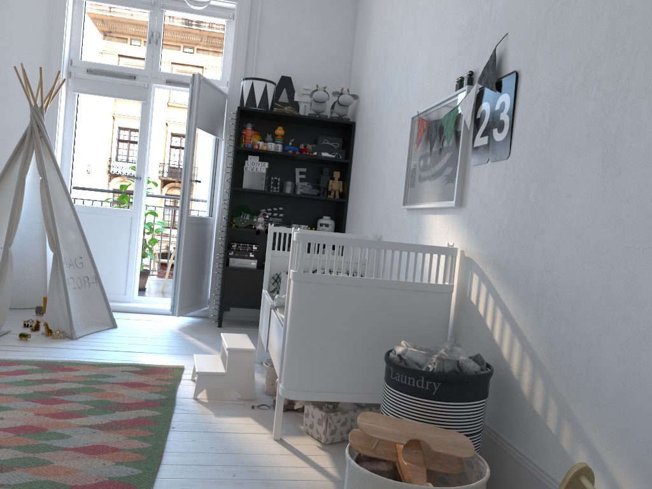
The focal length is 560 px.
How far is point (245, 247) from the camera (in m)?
4.454
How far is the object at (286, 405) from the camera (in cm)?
258.9
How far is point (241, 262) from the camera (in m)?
4.457
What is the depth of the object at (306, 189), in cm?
451.1
